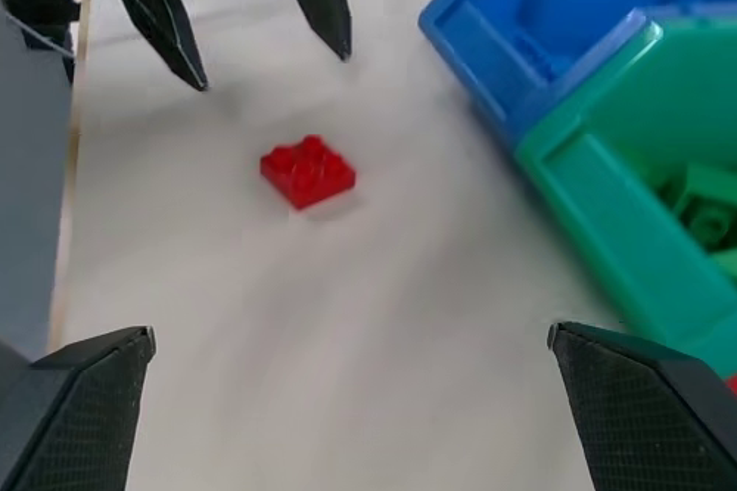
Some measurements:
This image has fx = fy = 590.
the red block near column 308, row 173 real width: 3.3 centimeters
